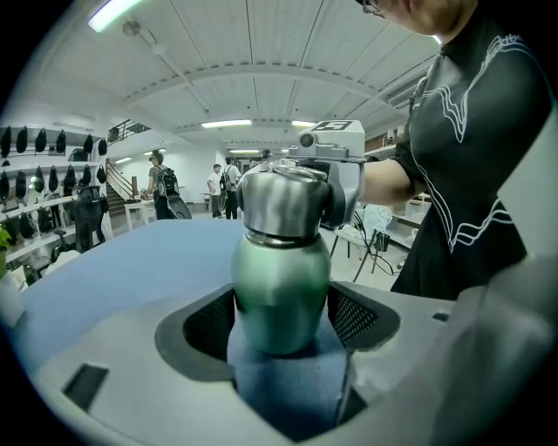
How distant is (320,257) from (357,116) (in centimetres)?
401.9

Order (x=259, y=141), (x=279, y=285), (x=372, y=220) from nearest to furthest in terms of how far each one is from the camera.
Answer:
1. (x=279, y=285)
2. (x=372, y=220)
3. (x=259, y=141)

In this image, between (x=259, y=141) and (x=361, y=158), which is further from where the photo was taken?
(x=259, y=141)

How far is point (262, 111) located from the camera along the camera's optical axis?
2686 millimetres

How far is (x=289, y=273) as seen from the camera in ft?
0.248

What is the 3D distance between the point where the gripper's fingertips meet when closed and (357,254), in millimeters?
2067

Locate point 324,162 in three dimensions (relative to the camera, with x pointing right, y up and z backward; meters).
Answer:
(0.048, 0.065, -0.136)

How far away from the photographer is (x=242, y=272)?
0.083m

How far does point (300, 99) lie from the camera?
2.207 meters

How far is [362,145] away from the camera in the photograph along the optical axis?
0.124 metres

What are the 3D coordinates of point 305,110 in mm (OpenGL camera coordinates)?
(583, 2675, -2610)

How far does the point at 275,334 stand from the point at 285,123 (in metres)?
4.304

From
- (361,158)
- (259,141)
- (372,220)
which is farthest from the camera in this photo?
(259,141)

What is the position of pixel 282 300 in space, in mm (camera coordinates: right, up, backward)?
(1, -51, -76)

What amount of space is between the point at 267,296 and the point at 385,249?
8.281 ft

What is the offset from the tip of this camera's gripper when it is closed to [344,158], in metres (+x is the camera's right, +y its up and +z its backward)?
(0.064, 0.124, -0.022)

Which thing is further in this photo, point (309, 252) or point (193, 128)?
point (193, 128)

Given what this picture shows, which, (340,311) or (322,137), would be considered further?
(322,137)

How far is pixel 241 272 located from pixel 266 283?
2.0 cm

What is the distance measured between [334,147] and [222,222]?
0.453 m

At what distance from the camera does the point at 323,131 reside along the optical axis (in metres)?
0.141

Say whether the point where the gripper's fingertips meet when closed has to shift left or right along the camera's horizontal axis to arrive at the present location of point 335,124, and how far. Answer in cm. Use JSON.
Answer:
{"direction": "right", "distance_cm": 6.8}

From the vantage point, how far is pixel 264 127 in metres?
3.306

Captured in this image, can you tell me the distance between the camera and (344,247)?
1993 mm

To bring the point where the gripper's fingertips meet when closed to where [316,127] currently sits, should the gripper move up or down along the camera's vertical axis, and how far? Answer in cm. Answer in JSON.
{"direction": "up", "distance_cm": 18.2}

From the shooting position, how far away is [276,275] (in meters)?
0.076

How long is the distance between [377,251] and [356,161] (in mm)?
1520
